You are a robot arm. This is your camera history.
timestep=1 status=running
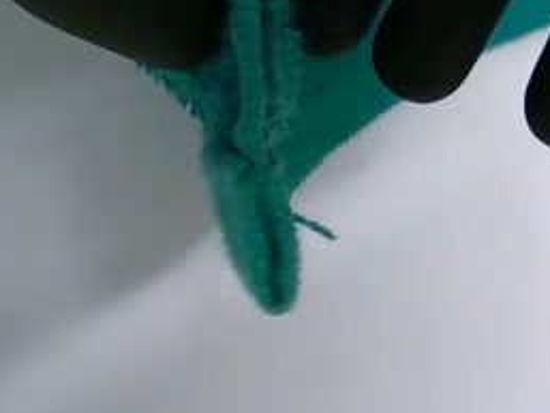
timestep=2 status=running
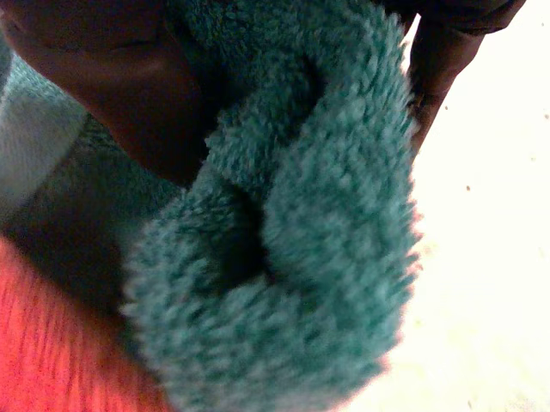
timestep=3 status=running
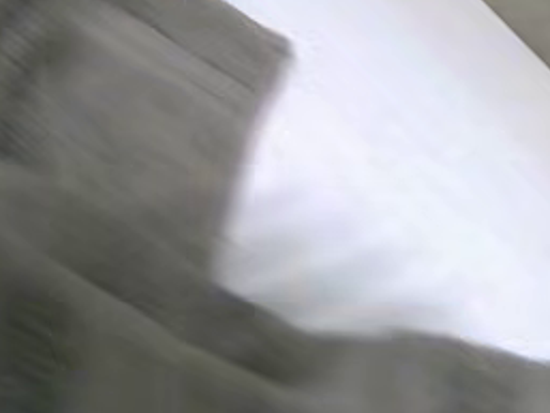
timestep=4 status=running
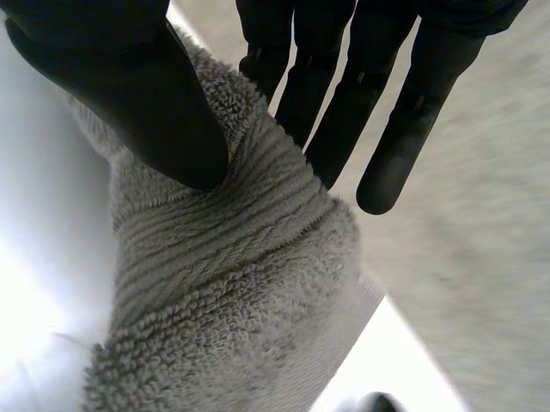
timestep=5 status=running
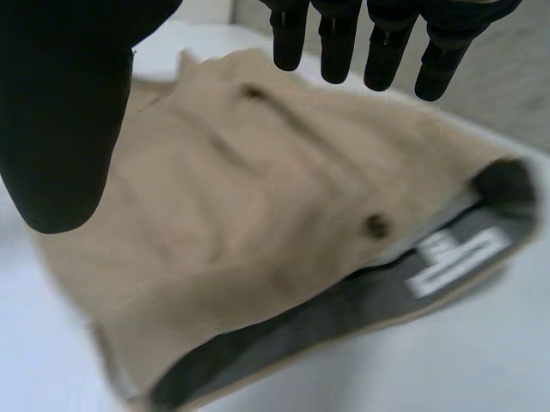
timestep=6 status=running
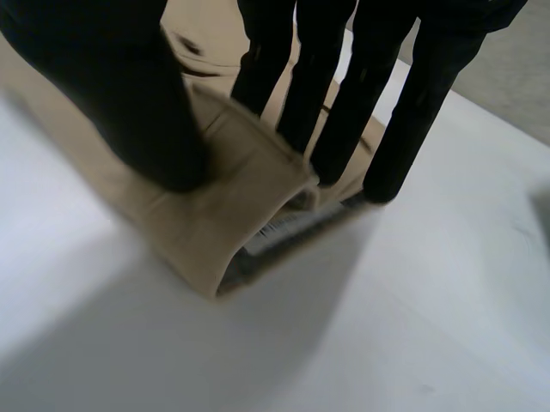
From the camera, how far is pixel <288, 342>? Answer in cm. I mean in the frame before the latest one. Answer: Close to 22.3 cm.
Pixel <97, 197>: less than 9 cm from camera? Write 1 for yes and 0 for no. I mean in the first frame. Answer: 0
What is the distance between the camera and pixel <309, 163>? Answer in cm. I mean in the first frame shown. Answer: About 21.6 cm from the camera.
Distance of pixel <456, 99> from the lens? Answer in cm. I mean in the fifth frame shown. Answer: Roughly 67.5 cm from the viewpoint.
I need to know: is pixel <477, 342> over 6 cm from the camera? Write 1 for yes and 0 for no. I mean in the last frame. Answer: 1
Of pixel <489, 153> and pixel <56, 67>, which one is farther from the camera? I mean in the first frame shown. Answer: Pixel <489, 153> lies farther out.
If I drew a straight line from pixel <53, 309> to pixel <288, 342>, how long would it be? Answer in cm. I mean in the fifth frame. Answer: Around 15.7 cm.
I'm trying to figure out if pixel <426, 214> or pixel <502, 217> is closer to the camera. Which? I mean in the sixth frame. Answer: Pretty sure it's pixel <426, 214>.
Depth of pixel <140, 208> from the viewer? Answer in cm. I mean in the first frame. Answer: It's roughly 20.8 cm from the lens.
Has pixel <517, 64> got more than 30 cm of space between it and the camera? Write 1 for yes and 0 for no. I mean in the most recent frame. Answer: 1
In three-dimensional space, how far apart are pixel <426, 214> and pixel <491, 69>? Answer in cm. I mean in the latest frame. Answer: Best guess: 46.0 cm.
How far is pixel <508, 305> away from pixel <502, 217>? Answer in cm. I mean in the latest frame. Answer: Approximately 10.7 cm.
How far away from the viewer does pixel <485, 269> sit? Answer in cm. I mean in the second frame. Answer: It's roughly 49.0 cm from the lens.
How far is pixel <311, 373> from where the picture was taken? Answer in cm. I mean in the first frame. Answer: 21.9 cm from the camera.
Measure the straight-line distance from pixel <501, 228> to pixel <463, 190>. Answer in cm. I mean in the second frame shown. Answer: roughly 7.6 cm
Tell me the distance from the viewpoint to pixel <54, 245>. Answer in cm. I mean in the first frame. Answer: The depth is 20.0 cm.
